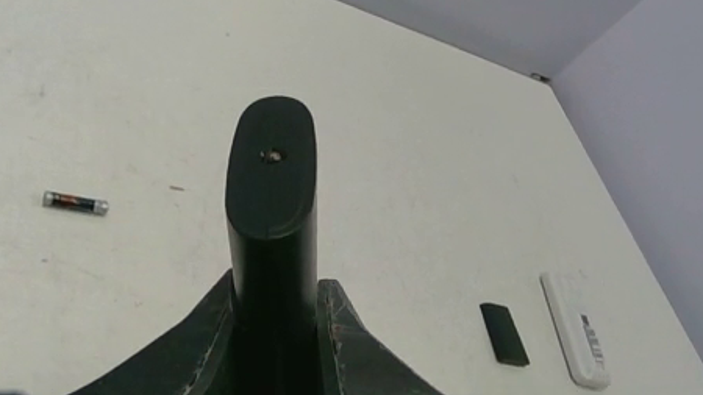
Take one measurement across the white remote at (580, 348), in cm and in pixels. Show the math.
True span: about 13.5 cm
Edges: (560, 274), (592, 390)
Apparent span = sqrt((592 - 560)^2 + (390 - 274)^2) = 120 px
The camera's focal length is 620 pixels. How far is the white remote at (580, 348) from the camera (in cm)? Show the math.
Depth = focal length * true span / apparent span = 620 * 13.5 / 120 = 69.8 cm
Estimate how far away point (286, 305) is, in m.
0.096
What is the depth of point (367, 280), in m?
0.544
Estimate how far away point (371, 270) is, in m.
0.553
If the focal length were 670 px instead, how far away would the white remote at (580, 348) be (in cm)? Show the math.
Depth = focal length * true span / apparent span = 670 * 13.5 / 120 = 75.4 cm
